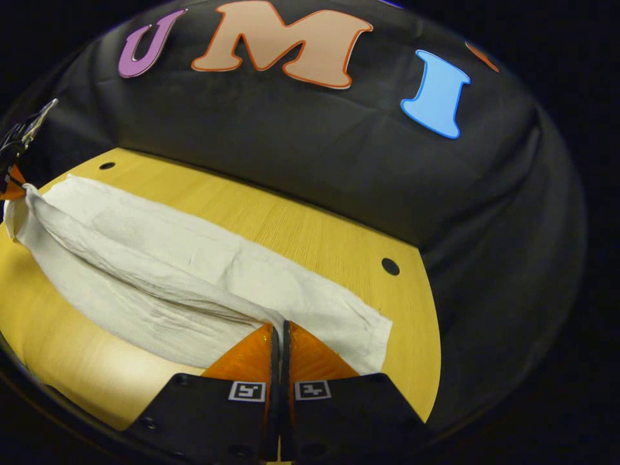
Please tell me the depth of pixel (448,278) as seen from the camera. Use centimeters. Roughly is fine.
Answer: 57 centimeters.
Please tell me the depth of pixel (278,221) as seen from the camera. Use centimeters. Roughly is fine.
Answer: 44 centimeters.
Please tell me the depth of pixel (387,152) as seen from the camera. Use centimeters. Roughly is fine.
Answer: 40 centimeters.
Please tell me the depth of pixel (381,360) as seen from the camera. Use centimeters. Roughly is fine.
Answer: 24 centimeters.
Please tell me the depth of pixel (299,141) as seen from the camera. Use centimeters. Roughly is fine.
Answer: 41 centimeters.
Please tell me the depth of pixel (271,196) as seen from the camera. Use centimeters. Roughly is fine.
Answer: 50 centimeters.
